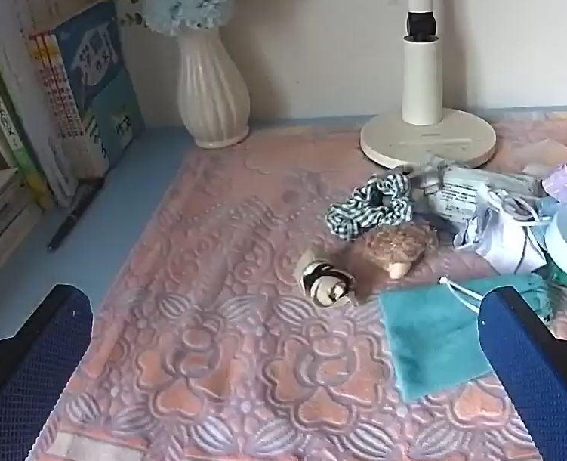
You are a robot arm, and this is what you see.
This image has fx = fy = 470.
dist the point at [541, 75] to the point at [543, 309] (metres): 0.391
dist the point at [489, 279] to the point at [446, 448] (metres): 0.125
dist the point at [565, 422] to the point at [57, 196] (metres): 0.563
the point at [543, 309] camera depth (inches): 11.2
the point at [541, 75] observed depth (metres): 0.528
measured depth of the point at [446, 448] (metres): 0.248
